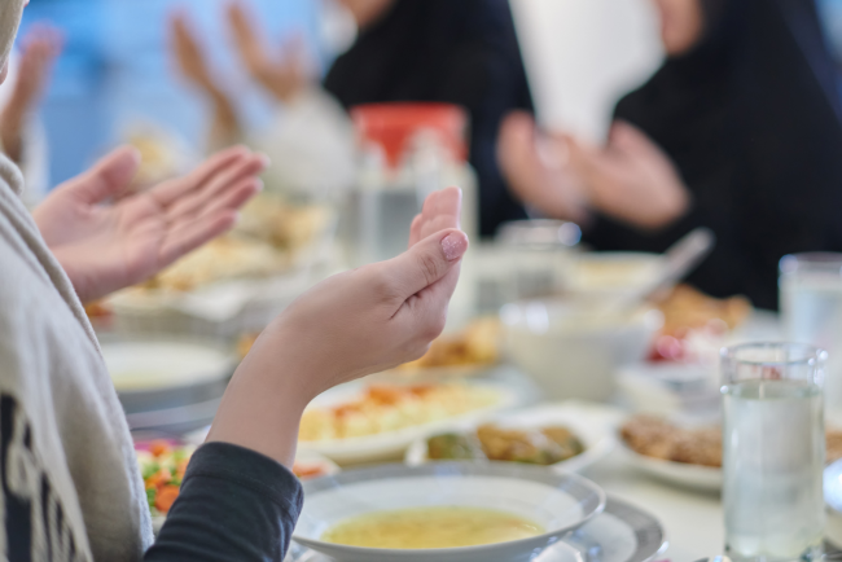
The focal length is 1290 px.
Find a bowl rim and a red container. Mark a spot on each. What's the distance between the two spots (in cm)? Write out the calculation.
Bowl rim: pixel (456, 472), depth ≈ 93.5 cm
Red container: pixel (411, 123), depth ≈ 167.5 cm
Gap across the image ≈ 34.4 cm
Depth gap = 167.5 - 93.5 = 74.0 cm
Straight-line distance = √(gap across the image² + depth gap²) = √(34.4² + 74.0²) = 81.6 cm
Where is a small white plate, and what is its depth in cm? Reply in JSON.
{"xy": [402, 435], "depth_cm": 111.3}
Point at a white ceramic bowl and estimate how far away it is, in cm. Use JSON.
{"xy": [547, 417], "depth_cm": 115.7}
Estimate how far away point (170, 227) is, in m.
1.015
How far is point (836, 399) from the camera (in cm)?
119.5
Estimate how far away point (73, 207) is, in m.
0.995
